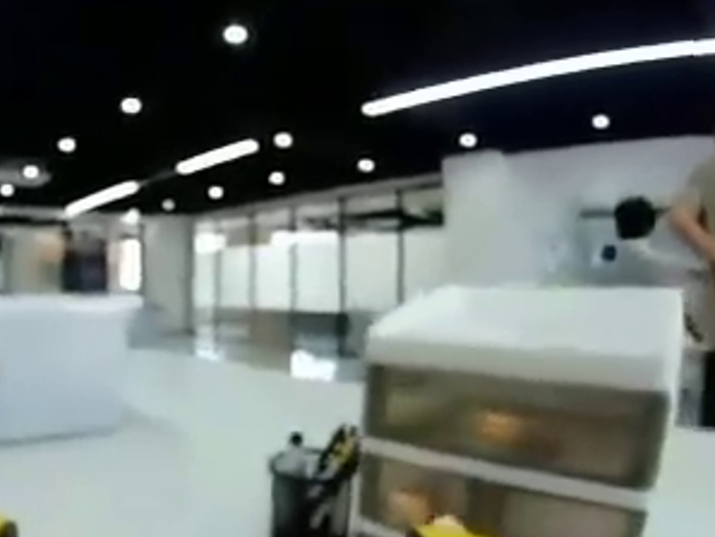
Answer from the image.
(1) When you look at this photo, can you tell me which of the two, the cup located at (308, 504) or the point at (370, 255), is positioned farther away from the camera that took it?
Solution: The point at (370, 255).
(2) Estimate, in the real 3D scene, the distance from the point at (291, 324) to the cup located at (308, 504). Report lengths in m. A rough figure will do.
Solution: Approx. 5.2 metres.
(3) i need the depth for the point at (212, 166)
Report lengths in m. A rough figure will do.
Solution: Approx. 5.4 metres.
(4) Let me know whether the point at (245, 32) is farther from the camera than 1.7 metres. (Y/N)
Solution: Y.
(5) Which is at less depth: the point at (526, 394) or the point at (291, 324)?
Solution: The point at (526, 394).
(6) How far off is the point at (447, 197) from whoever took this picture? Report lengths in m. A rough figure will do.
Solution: Approx. 5.6 metres.
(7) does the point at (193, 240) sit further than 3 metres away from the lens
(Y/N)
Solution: Y.
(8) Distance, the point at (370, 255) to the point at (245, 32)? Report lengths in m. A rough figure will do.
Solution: Approx. 3.2 metres.
